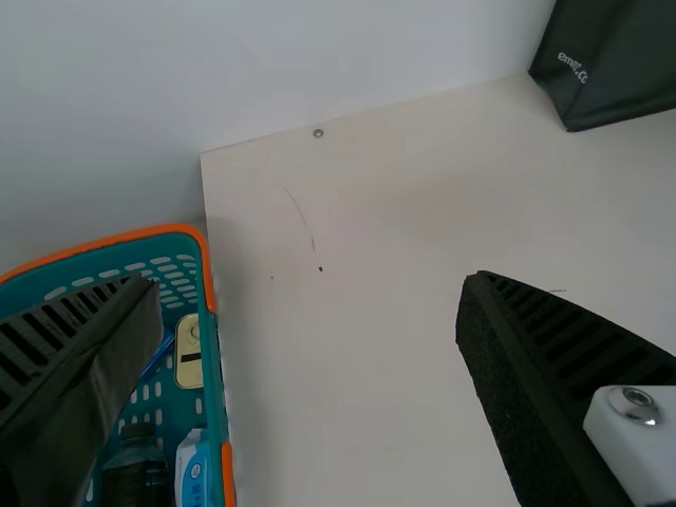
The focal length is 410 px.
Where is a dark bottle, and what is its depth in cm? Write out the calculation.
Pixel: (135, 475)
Opposite edges: (105, 464), (166, 464)
Size in pixels = 166 − 105 = 61 px
Real size ≈ 6.9 cm
Depth = focal length × real size ÷ size in pixels = 410 × 6.9 ÷ 61 = 46.4 cm
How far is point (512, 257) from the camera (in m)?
0.465
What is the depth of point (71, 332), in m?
0.085
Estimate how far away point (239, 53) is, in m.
0.467
